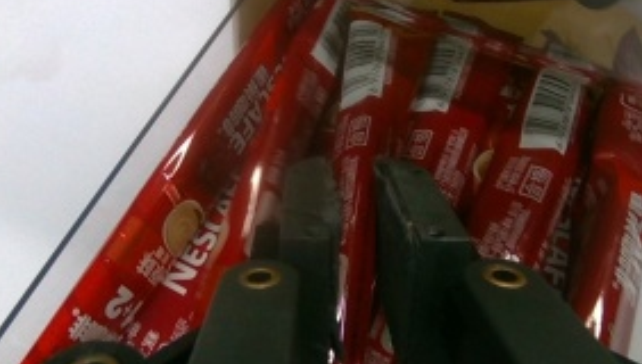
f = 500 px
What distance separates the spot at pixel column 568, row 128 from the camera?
13.2 centimeters.
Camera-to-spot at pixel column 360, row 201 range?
9.4 centimeters.
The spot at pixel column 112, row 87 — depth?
22.7 centimeters.
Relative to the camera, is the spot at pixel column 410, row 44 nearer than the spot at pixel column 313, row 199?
No.
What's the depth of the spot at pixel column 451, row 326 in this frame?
7.5 centimeters.
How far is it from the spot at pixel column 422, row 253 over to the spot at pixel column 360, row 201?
2.3 centimeters.
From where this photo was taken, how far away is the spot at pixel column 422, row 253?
7.4 centimeters.
